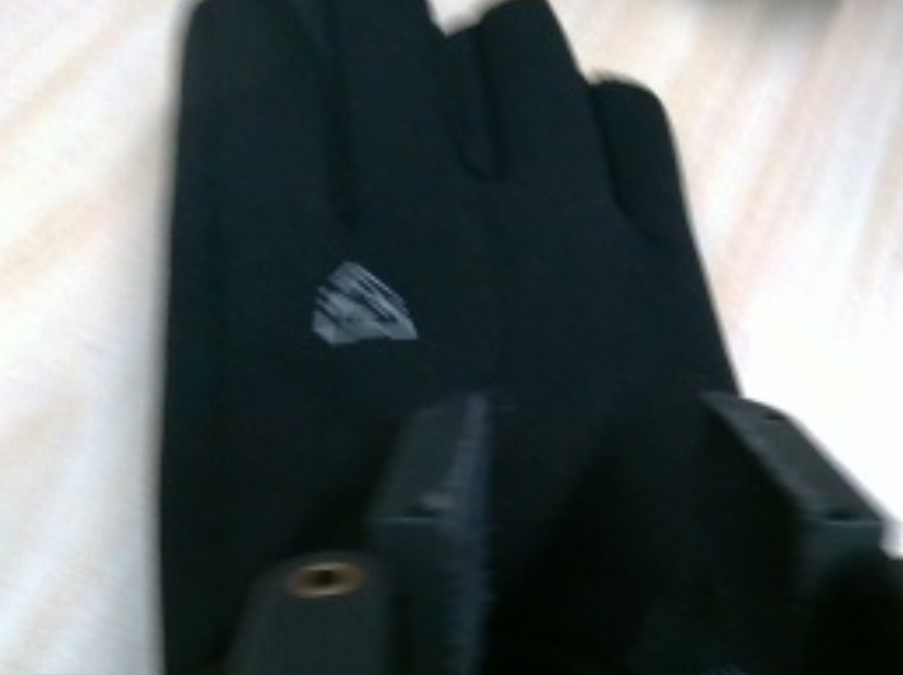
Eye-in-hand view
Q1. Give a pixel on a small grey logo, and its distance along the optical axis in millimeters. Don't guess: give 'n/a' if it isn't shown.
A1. (365, 306), 143 mm

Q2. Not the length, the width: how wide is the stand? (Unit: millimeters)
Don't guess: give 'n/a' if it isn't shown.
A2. n/a

